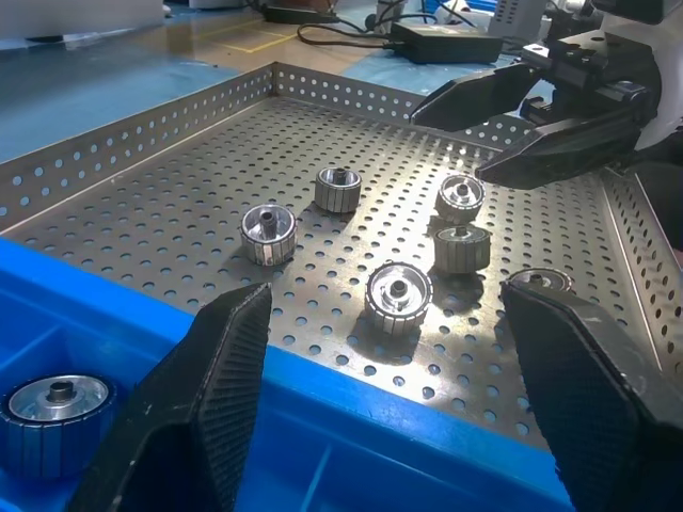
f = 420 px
Q: the metal roller at x=269, y=224 how wide
Measure in cm. Just the number.
A: 3.3
Q: Which is nearer in depth, the metal roller at x=269, y=224 or the blue tray at x=339, y=445?
A: blue tray
Q: The metal roller at x=269, y=224 is how far from the blue tray at x=339, y=445? Measure in cm. Just the number.
A: 16.2
